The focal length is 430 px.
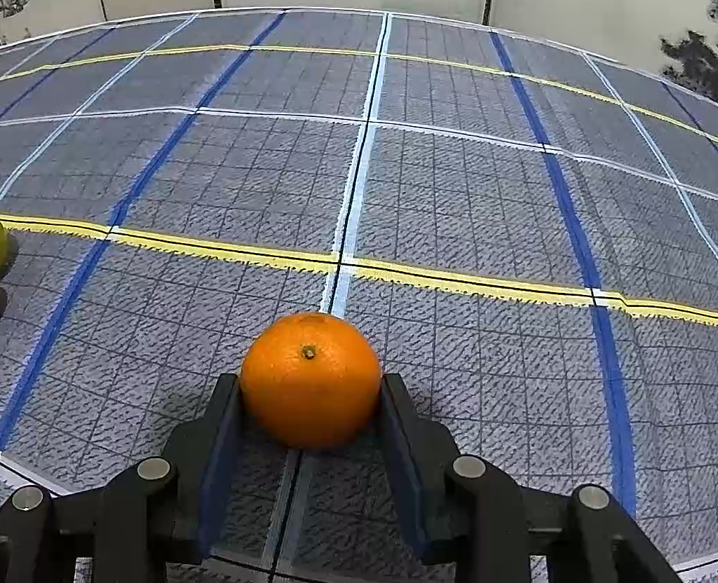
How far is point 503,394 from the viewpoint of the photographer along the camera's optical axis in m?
0.132

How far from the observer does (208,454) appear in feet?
0.266

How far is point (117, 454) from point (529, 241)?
0.575 ft

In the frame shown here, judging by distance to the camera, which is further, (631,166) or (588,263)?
(631,166)

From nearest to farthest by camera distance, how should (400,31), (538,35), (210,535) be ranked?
1. (210,535)
2. (400,31)
3. (538,35)

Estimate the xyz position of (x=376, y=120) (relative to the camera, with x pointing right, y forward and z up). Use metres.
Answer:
(0.012, 0.229, 0.096)

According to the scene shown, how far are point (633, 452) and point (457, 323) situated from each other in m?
0.080

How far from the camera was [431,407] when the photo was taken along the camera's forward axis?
12.9cm

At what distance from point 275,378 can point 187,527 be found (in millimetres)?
48

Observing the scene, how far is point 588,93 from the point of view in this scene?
0.288m

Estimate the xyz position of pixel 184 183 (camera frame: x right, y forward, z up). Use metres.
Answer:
(-0.082, 0.188, 0.051)

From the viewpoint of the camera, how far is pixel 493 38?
13.64 inches

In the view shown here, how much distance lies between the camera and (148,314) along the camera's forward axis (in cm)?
14.2

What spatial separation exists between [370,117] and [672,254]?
7.19 inches

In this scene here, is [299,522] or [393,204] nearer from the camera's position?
[299,522]

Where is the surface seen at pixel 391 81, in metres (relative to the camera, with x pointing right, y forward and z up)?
(0.025, 0.263, 0.139)

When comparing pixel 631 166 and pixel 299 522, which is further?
pixel 631 166

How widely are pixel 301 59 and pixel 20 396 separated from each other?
0.279 meters

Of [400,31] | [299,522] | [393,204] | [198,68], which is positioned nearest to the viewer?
[299,522]

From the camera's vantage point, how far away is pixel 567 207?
192 mm

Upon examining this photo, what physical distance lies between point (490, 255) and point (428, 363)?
5.7 cm

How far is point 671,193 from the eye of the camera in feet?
0.694

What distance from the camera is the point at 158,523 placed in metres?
0.063
